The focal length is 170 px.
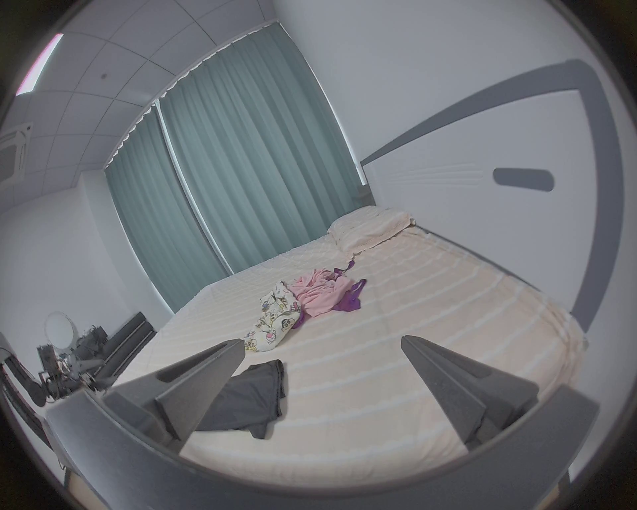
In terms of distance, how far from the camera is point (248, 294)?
39.90 inches

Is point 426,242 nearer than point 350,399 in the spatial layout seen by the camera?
No

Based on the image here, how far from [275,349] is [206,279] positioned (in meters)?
2.06

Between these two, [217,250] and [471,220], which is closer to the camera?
[471,220]

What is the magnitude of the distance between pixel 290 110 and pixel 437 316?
195.8 cm

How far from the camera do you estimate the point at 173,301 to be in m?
2.19

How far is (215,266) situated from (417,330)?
2227 millimetres

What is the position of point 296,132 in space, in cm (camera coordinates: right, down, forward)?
(-20.9, -120.8, 146.5)

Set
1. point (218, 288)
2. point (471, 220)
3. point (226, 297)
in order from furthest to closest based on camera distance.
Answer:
1. point (218, 288)
2. point (226, 297)
3. point (471, 220)

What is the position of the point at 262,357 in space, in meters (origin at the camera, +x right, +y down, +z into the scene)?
(-0.178, 0.323, 0.486)

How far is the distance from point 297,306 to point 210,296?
1164mm

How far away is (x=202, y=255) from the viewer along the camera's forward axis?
192.1 centimetres

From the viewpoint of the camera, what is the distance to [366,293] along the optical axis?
1.884 ft

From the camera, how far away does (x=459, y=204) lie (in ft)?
1.43

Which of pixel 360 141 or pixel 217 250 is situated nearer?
pixel 360 141

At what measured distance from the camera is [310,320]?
572 mm

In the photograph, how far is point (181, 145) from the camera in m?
1.44

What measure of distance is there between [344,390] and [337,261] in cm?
63.8

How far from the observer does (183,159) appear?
1.50 m

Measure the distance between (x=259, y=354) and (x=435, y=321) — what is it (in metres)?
0.53

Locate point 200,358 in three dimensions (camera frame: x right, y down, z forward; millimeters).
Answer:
(-53, 46, 61)

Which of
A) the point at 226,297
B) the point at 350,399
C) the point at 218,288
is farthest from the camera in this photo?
the point at 218,288

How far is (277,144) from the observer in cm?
150.1
